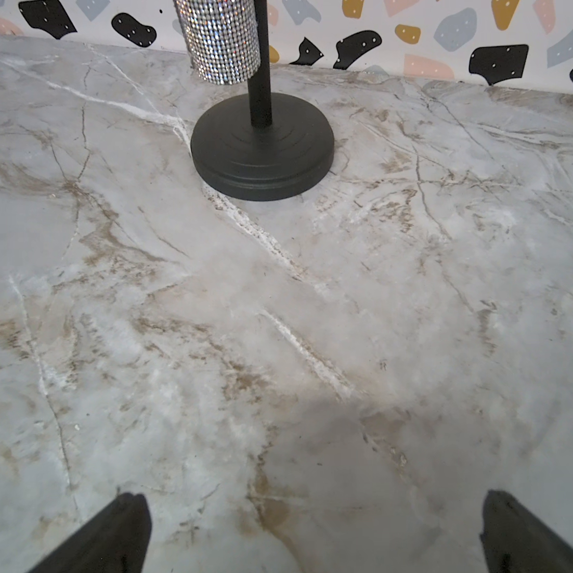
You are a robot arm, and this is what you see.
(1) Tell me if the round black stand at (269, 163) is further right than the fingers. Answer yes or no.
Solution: No.
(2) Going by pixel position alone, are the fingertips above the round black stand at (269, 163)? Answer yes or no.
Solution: No.
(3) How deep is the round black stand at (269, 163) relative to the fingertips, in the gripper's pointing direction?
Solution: 205 mm or so.
